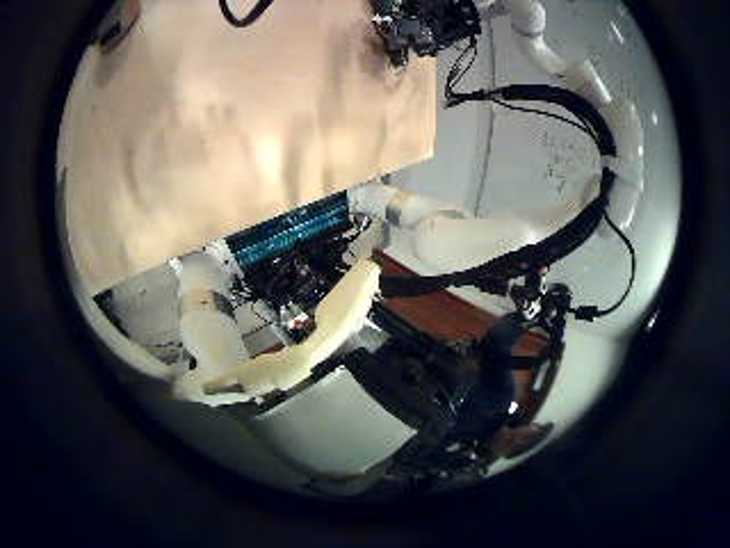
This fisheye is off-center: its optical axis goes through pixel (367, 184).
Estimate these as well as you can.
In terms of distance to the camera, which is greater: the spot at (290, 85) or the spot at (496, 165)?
The more distant is the spot at (496, 165).
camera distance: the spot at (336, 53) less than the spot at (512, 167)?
yes
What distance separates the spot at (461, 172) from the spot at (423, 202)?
I get 34.4 inches.
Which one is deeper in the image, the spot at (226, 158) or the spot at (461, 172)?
The spot at (461, 172) sits farther back.
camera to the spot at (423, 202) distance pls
Depth: 14.6 inches.
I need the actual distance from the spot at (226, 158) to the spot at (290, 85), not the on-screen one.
Just about 6.5 inches.
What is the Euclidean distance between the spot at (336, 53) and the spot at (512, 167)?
~42.2 inches
